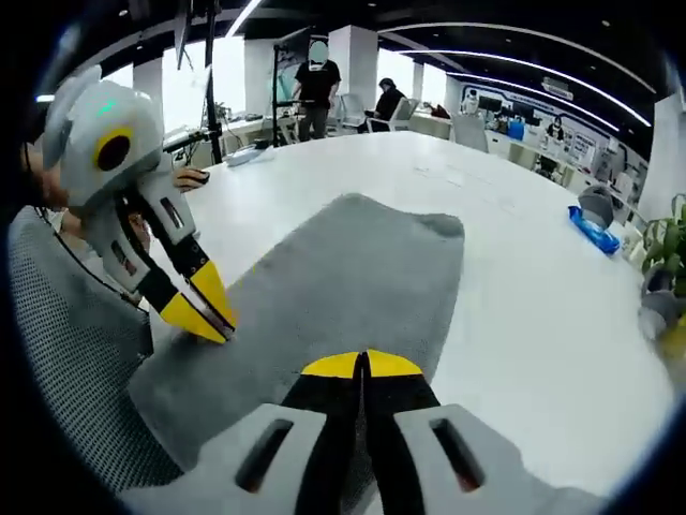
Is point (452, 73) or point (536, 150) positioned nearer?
point (536, 150)

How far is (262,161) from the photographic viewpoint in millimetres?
562

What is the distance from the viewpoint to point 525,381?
0.119 meters

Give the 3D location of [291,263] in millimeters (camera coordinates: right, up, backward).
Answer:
(-62, -13, -213)

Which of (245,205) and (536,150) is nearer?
(245,205)

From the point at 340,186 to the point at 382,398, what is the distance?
37.8cm

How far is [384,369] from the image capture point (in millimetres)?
83

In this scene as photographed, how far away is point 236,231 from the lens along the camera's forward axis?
28.2 cm

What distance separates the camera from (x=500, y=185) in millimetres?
481

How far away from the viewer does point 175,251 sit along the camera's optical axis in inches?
4.53

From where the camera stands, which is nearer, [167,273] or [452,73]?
[167,273]

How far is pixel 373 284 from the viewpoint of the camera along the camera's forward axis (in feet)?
0.648

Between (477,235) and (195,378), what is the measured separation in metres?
0.351

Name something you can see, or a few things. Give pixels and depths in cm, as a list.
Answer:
- table (516, 280): 21.2 cm

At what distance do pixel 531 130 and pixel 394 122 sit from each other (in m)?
1.919

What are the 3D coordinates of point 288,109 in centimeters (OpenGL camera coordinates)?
(-71.7, 151.4, -205.1)

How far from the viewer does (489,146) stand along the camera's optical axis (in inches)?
80.95

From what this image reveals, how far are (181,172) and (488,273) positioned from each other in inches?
25.57
